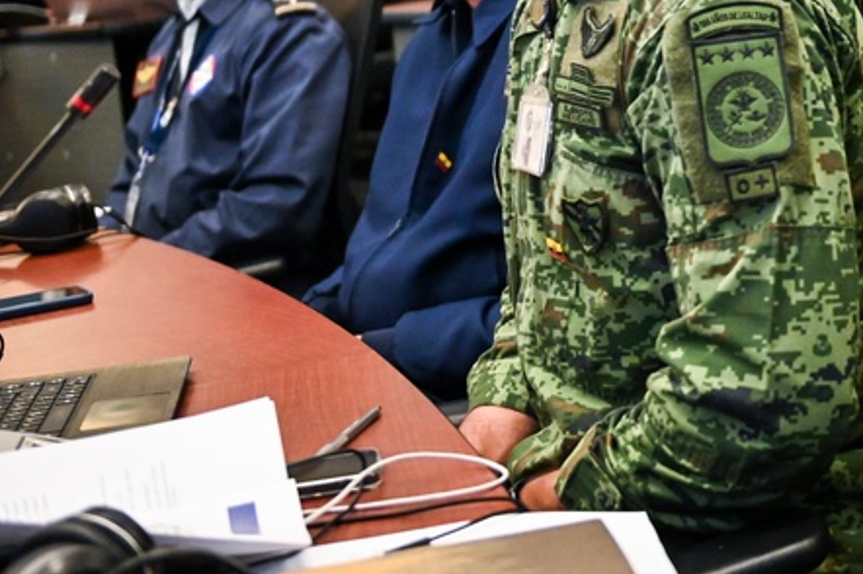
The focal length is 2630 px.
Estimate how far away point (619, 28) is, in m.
1.859
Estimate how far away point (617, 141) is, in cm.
184.6
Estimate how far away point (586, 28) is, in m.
1.893
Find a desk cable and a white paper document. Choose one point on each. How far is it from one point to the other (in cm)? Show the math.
Desk cable: at (405, 500), depth ≈ 168.7 cm
White paper document: at (516, 524), depth ≈ 162.4 cm
Difference across the image ≈ 7.8 cm
Depth difference = 168.7 − 162.4 = 6.3 cm
Distance = √(difference across the image² + depth difference²) = √(7.8² + 6.3²) = 10.0 cm
